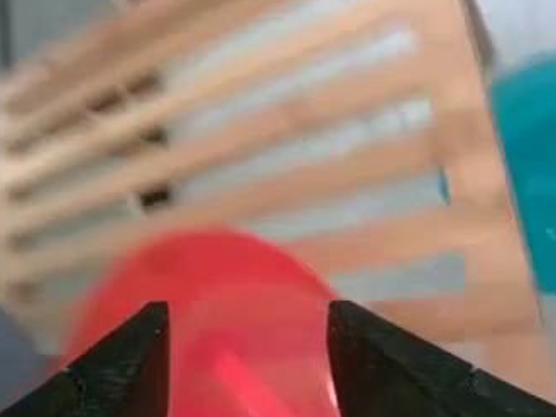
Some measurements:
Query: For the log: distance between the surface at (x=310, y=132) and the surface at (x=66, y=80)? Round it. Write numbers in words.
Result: Fourteen centimetres.
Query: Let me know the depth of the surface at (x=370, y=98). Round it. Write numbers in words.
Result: Nineteen centimetres.
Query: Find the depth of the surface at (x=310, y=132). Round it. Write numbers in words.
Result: Twenty centimetres.
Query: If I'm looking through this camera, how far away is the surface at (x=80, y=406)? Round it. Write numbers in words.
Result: Six centimetres.
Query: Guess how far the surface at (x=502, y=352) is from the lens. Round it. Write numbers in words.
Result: Fifteen centimetres.
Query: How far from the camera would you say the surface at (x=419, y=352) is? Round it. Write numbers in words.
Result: Eight centimetres.
